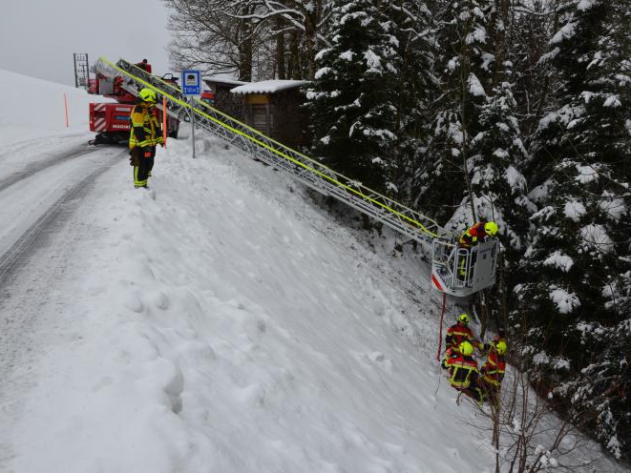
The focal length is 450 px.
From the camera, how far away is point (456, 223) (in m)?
15.8

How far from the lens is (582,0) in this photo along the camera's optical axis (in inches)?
563

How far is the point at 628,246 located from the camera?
12.5m

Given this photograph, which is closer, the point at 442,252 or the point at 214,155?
the point at 442,252

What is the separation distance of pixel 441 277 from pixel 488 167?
5.74 m

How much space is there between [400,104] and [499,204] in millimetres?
5870

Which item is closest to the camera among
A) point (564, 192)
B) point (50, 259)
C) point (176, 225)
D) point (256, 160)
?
point (50, 259)

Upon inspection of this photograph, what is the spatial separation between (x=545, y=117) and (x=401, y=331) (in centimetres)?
966

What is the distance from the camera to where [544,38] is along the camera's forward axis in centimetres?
2351

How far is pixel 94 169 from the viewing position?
38.8 ft

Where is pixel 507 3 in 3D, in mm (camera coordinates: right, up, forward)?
(7241, 8798, 16547)

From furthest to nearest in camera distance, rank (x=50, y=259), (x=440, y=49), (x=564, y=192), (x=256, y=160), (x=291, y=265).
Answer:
(x=440, y=49), (x=256, y=160), (x=564, y=192), (x=291, y=265), (x=50, y=259)

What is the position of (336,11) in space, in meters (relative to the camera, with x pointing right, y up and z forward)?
(0.79, 8.29, 16.40)

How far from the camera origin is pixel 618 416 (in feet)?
36.1

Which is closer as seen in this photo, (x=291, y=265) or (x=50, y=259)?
(x=50, y=259)

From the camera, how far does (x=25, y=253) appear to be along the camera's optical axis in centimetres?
645

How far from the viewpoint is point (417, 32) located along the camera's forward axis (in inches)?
758

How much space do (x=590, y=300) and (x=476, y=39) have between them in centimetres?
992

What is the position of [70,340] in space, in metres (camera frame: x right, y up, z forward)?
(-2.34, -1.00, 4.35)

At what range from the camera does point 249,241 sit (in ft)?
32.7

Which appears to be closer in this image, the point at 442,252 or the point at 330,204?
the point at 442,252

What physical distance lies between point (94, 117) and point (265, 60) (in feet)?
64.5

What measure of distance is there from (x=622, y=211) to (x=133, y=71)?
16.9 meters
